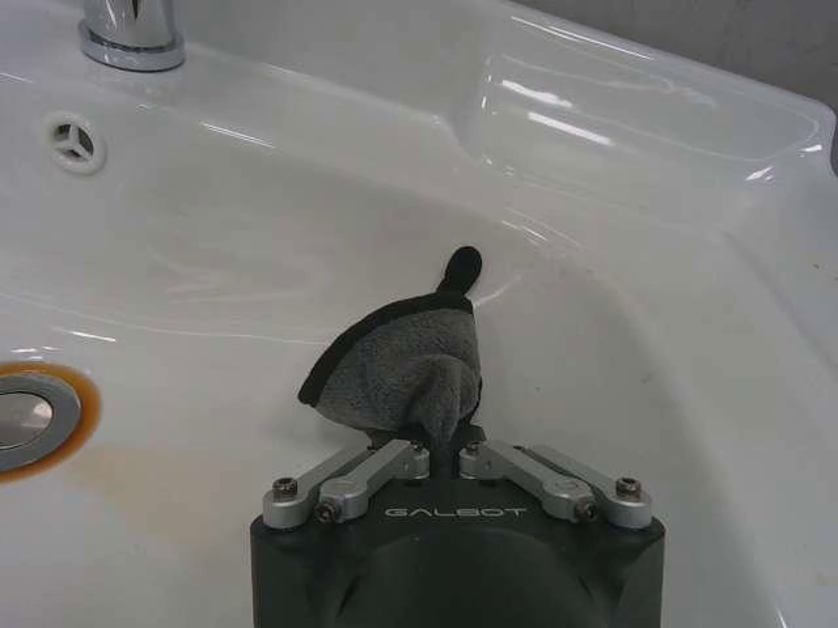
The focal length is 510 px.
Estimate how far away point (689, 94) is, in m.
0.31
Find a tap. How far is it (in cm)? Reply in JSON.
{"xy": [126, 33], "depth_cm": 25.1}
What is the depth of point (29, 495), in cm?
21.8
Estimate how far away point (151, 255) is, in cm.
26.9
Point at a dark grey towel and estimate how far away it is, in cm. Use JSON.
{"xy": [400, 372], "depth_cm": 19.9}
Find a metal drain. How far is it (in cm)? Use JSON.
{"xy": [42, 431], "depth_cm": 23.3}
